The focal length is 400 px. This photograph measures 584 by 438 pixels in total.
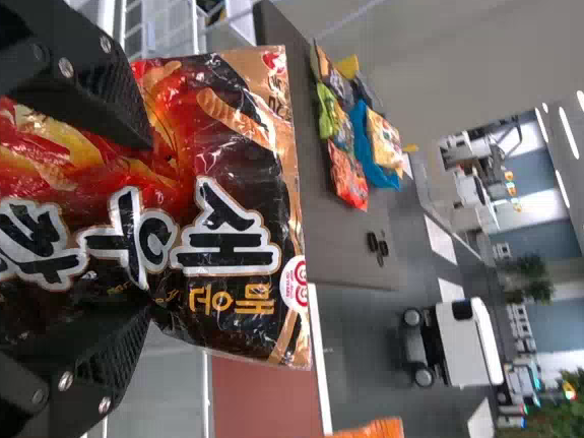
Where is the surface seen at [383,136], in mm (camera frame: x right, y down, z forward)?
(293, -264, 1281)

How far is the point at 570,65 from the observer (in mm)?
1457

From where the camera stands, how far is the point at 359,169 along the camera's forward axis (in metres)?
1.217

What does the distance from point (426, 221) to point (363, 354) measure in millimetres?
3146

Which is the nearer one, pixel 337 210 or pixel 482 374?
pixel 337 210

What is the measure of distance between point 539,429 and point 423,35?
22.429 ft

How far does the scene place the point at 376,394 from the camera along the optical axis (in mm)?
2861

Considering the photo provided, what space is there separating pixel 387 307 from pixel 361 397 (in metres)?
0.998

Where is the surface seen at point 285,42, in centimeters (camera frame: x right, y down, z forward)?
(-1.7, -48.4, 109.5)

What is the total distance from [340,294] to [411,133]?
1.330 m

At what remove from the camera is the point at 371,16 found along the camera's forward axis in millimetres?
1387

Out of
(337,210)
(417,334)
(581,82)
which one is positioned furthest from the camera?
(417,334)

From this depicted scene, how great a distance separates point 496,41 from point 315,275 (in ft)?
3.724

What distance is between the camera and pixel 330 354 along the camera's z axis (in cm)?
244.3

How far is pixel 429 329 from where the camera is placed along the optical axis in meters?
3.595

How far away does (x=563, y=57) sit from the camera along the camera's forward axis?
4.705 feet

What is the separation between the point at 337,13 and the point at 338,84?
0.337 meters

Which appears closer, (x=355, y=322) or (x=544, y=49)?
(x=544, y=49)

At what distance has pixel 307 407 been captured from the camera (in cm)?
210.6

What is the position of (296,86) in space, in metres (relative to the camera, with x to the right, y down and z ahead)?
(0.011, -0.358, 1.086)

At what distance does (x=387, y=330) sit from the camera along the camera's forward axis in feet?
10.961

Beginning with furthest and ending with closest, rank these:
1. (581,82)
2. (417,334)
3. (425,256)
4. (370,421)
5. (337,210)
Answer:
1. (425,256)
2. (417,334)
3. (370,421)
4. (581,82)
5. (337,210)

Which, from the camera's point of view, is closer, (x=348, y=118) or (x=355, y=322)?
(x=348, y=118)
